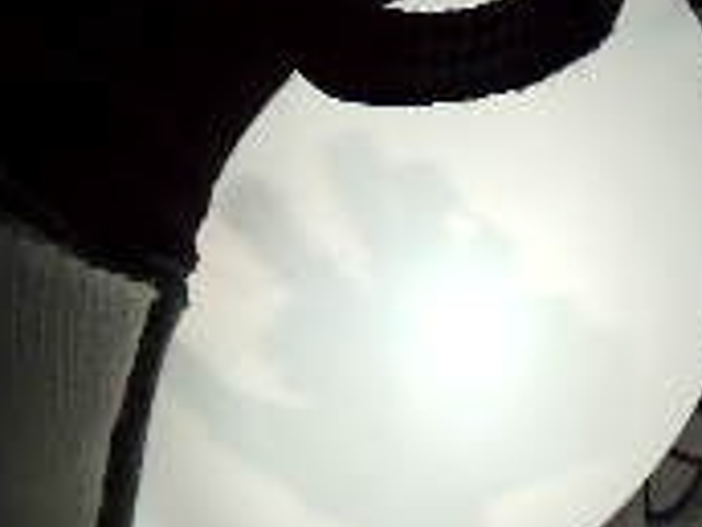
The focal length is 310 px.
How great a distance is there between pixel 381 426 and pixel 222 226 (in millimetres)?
131

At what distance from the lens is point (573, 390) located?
0.149 metres

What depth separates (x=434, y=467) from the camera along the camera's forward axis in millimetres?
142

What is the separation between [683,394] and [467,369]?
23.7 cm

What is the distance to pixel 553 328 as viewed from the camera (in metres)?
0.155

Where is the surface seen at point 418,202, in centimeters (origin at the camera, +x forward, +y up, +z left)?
(16.2, 3.3, -3.4)

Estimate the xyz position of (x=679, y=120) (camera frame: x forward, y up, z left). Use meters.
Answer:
(0.168, 0.158, -0.282)

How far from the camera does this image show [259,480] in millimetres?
144

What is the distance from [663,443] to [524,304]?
0.212 m

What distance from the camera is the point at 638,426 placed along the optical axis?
0.145 m

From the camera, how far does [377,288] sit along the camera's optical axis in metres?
0.158

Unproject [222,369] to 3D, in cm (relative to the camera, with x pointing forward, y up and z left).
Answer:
(15.3, -5.1, 6.9)

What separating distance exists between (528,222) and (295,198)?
0.426 ft

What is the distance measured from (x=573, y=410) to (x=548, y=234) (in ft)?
0.386

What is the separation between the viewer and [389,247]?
16.0cm

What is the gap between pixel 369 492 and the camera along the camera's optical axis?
140mm

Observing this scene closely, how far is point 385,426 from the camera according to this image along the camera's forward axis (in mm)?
146

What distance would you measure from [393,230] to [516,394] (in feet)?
0.385
